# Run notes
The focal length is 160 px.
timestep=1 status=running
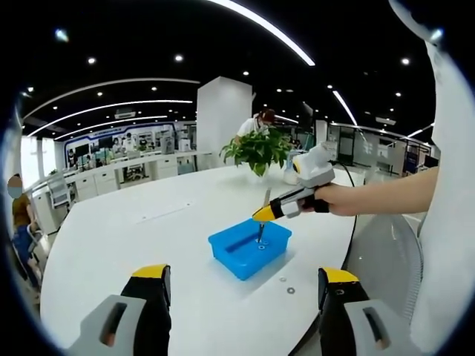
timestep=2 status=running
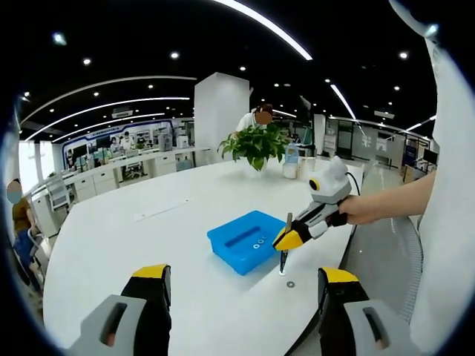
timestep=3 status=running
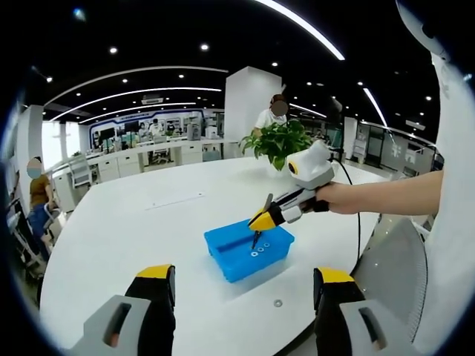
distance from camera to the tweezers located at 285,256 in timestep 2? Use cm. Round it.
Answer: 27 centimetres
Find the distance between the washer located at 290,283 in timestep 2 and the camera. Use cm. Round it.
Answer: 26 centimetres
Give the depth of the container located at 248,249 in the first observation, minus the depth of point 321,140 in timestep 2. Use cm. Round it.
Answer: -508 centimetres
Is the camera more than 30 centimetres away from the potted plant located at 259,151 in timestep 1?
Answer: yes
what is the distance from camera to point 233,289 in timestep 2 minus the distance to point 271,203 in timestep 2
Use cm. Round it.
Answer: -36 centimetres
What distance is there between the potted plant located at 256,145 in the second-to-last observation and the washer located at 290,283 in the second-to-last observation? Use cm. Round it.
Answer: 66 centimetres
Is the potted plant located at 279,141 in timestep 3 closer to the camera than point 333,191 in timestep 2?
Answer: no
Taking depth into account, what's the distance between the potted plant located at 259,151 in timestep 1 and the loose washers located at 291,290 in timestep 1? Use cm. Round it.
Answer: 66 centimetres
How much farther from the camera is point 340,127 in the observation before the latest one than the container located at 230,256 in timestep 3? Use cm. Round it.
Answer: 456 centimetres
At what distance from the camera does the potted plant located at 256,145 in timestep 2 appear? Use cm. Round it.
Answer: 77 centimetres
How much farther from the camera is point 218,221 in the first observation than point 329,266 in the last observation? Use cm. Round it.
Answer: 21 centimetres
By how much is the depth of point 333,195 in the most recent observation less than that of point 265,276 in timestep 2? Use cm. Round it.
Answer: 4 centimetres
